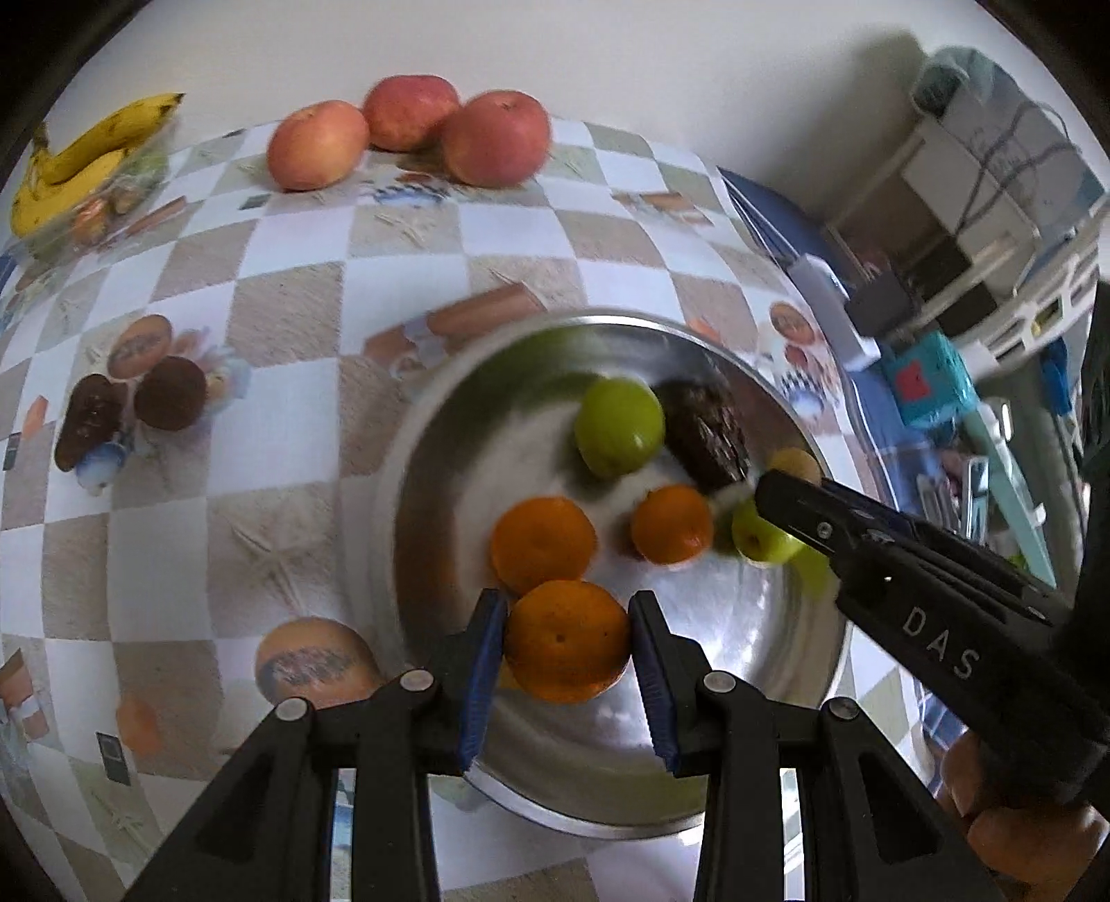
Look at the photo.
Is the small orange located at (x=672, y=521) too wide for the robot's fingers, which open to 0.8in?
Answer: yes
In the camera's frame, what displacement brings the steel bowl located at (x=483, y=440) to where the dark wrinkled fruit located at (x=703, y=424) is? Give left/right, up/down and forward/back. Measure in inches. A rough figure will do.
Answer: right 4, up 0, forward 1
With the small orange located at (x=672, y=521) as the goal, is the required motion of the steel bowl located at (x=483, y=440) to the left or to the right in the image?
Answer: right
